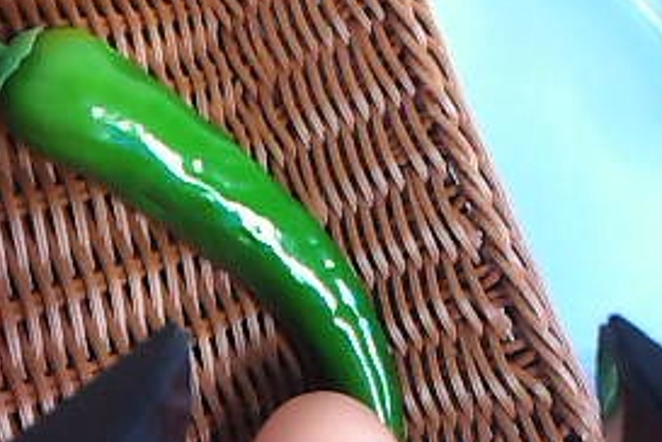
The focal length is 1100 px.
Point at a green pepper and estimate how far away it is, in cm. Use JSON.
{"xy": [78, 98], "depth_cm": 26.2}
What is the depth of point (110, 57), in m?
0.269
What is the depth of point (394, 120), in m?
0.306
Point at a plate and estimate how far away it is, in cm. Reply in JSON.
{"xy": [597, 47], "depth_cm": 44.6}
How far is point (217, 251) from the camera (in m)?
0.283
